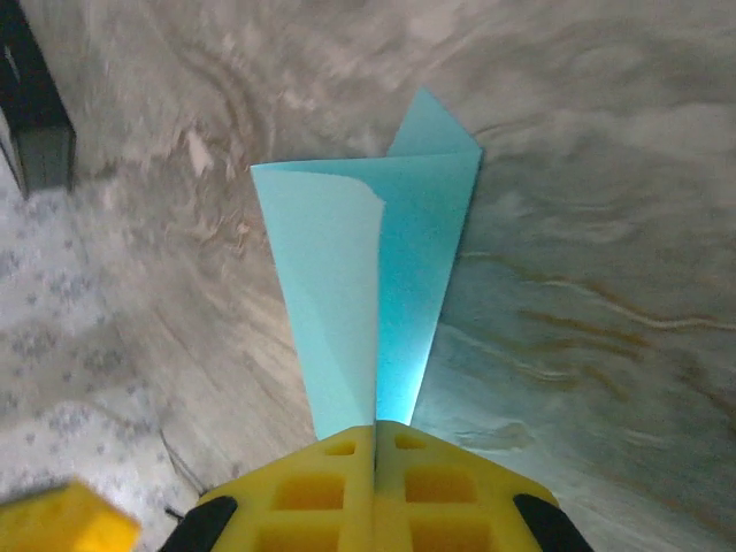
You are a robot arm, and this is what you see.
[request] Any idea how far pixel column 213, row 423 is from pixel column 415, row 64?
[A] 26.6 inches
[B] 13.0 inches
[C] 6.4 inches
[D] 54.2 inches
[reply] [B] 13.0 inches
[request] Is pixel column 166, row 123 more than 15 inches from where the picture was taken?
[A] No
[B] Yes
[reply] [A] No
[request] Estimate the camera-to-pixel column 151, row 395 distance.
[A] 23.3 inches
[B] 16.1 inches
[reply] [A] 23.3 inches
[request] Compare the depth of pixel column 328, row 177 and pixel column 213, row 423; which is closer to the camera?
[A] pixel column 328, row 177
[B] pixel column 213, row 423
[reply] [A] pixel column 328, row 177
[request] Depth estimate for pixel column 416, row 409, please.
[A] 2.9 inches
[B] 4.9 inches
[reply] [B] 4.9 inches
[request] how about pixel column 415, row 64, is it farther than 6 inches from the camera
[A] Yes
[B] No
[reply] [B] No
